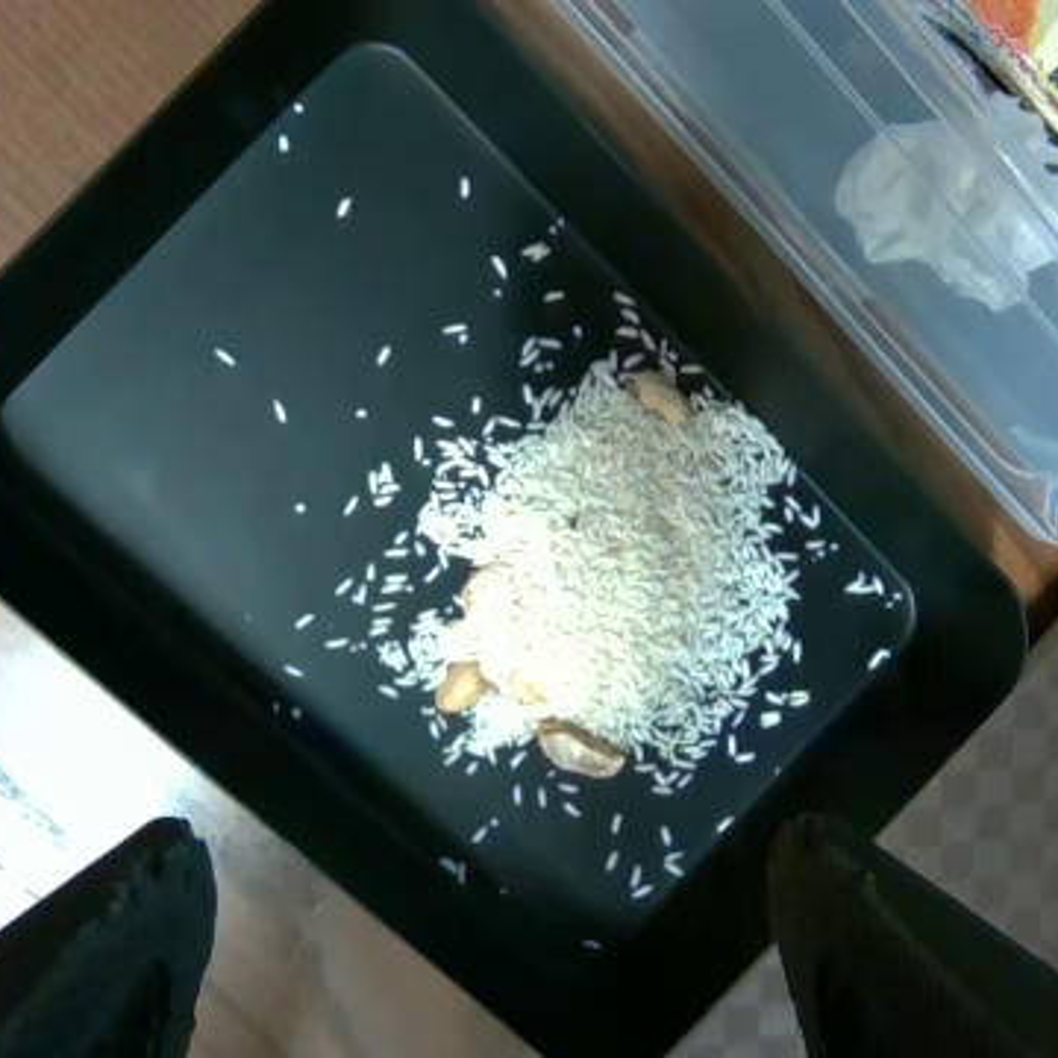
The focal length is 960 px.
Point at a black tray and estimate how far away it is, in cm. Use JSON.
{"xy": [95, 459], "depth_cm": 27.0}
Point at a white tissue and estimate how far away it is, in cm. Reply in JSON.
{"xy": [936, 216], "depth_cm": 24.2}
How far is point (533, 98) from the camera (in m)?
0.259
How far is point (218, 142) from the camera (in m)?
0.259
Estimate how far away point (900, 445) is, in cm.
30.0
